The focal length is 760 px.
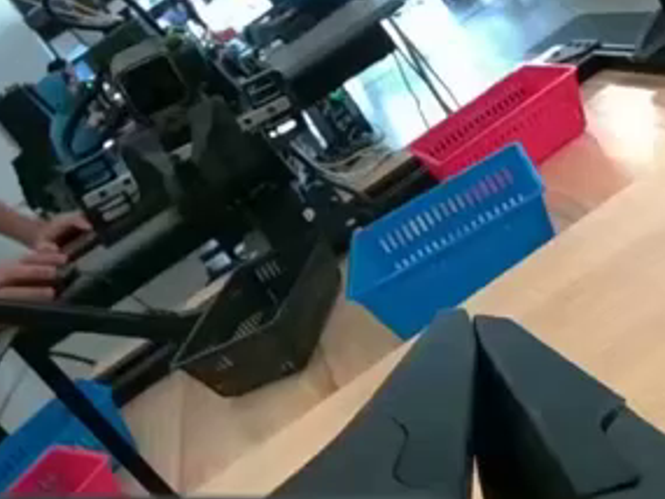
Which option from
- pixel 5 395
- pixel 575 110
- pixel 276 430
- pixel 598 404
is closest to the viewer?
pixel 598 404

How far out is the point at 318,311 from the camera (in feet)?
2.170

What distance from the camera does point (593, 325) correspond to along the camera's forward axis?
359 millimetres

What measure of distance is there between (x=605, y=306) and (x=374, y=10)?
86.8cm

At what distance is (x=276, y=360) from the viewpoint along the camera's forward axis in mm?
605

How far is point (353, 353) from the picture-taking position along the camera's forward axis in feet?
1.929

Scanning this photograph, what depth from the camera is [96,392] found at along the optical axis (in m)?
0.677

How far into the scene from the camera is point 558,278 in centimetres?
41.5

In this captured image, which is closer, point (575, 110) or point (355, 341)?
point (355, 341)

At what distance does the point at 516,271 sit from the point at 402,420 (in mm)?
383

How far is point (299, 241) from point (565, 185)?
0.882 ft

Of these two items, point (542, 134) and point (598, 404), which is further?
point (542, 134)

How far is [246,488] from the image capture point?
16.84 inches

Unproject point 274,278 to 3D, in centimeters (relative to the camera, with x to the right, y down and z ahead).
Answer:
(-5.4, 2.8, 75.0)

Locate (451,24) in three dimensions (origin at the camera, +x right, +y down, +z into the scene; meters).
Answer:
(0.798, -1.493, 4.907)

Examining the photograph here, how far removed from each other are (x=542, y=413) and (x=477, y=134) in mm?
698

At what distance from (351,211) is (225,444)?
0.304m

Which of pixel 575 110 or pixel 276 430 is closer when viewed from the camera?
pixel 276 430

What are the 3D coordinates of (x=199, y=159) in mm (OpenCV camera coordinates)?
(-100, -69, 590)

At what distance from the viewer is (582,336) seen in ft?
1.164

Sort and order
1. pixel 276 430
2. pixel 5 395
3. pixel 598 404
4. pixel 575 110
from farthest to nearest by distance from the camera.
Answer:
1. pixel 5 395
2. pixel 575 110
3. pixel 276 430
4. pixel 598 404

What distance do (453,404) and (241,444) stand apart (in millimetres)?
525

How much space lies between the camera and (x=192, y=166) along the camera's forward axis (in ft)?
1.968
